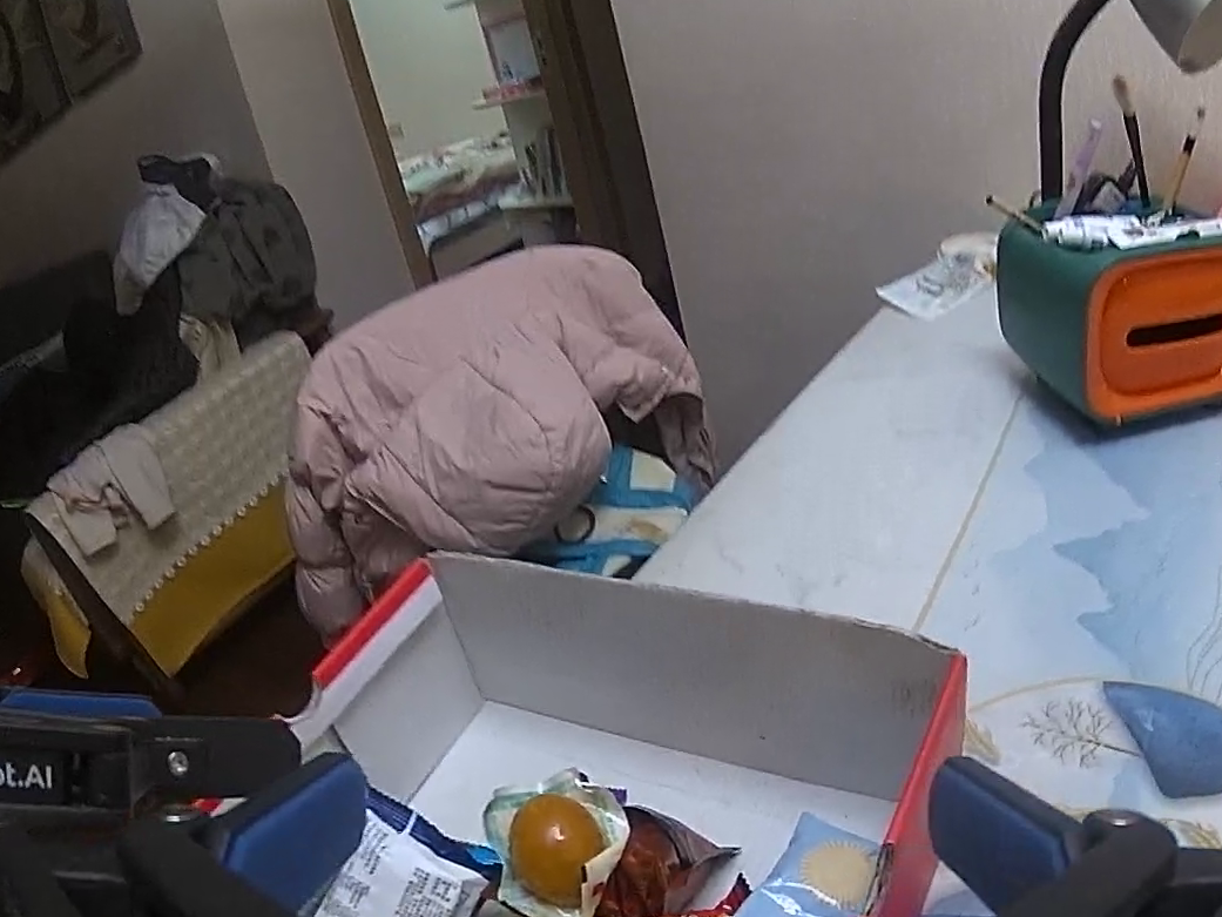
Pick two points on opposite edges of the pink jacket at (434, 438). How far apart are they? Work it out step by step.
Physical span ≈ 56.3 cm
Edges: (286, 498), (679, 340)
Span in pixels = √((679 - 286)² + (498 - 340)²) = 424 px
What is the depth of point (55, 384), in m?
1.724
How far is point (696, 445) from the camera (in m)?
1.244
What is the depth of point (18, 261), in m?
2.794
